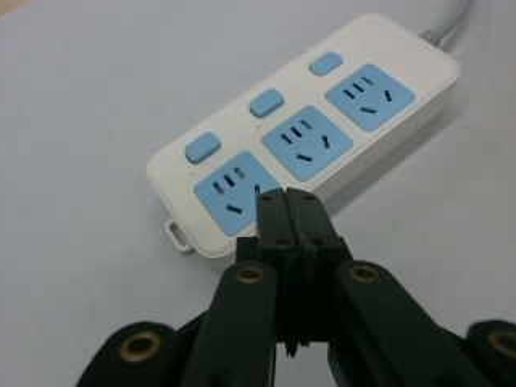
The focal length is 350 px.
What size is the power strip located at [316, 123] along its longest edge?
A. 13.7 inches
B. 7.0 inches
B
How wide does the power strip located at [316, 123] measure?
A. 3.0 inches
B. 1.4 inches
A
